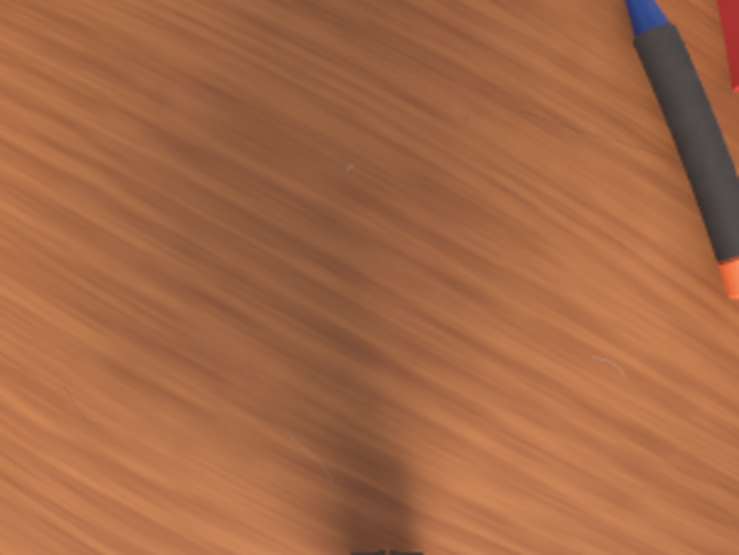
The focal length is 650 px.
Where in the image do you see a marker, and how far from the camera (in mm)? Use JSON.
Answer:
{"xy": [696, 138], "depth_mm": 151}

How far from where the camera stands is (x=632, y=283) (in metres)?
0.156

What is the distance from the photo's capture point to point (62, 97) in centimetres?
15.2

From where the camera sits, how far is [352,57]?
0.519 feet

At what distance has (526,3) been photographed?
16.4 cm

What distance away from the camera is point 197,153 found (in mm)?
152

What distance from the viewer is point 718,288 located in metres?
0.158

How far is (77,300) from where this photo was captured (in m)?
0.146

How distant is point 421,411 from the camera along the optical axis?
0.149 metres
